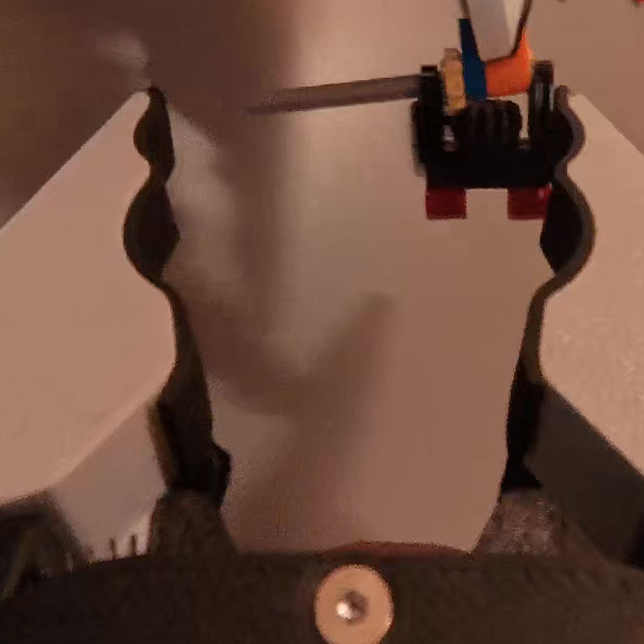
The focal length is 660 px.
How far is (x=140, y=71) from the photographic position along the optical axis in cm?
16.5

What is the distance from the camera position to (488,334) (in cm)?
19.5

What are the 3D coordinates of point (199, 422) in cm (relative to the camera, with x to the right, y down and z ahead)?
(-1.4, 1.0, 8.3)

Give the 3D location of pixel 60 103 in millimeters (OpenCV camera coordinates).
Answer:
(-64, -54, 156)

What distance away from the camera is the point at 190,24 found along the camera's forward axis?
0.561 ft

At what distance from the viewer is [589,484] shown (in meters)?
0.07

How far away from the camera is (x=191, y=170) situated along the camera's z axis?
0.17 metres

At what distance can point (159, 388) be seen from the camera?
0.07 meters

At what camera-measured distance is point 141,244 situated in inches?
3.79

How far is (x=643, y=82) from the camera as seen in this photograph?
0.784ft

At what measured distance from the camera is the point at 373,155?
188mm
